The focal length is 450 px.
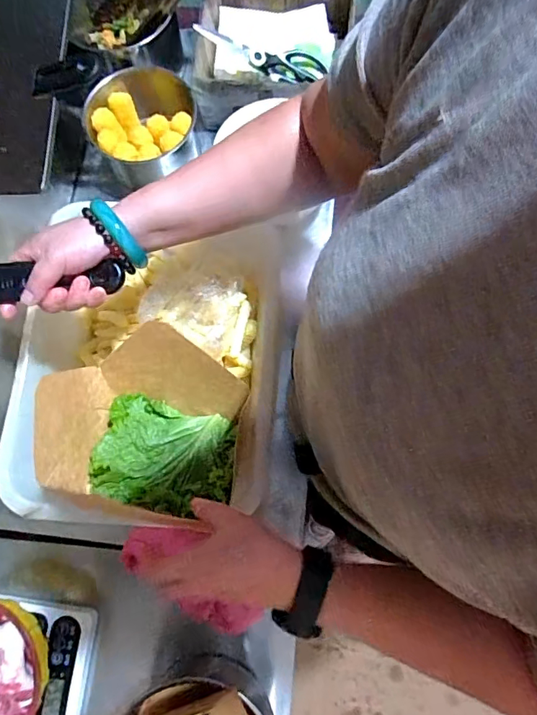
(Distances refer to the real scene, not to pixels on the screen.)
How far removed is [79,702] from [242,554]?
320 millimetres

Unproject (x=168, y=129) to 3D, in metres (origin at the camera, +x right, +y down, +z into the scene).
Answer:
(-0.135, -0.311, 0.619)

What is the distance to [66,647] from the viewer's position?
1.678 ft

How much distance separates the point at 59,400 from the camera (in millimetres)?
458

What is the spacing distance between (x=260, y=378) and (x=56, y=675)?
407mm

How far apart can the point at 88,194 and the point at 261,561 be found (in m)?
0.582

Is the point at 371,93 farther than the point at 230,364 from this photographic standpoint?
No

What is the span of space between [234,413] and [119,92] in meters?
0.487

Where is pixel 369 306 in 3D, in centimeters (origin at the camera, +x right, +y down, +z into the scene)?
(5.8, -2.9, 26.0)

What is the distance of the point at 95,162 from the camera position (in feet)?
2.252

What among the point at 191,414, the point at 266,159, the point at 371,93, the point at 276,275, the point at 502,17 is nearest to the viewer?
the point at 502,17

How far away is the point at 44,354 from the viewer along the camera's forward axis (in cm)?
57.8

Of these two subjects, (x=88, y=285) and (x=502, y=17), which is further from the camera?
(x=88, y=285)

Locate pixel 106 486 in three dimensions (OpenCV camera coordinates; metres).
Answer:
(-0.163, 0.129, 0.457)

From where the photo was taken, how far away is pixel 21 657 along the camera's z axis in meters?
0.466

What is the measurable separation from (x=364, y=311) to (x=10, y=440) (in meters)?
0.421

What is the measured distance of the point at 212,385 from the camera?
48.0 cm

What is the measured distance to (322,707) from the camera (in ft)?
3.820

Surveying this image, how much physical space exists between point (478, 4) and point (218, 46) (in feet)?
1.810

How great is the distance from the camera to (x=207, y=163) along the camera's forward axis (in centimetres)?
39.4

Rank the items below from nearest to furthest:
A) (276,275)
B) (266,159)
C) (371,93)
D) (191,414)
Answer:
1. (371,93)
2. (266,159)
3. (191,414)
4. (276,275)

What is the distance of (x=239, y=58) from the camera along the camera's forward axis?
0.656 meters

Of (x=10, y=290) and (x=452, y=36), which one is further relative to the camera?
(x=10, y=290)
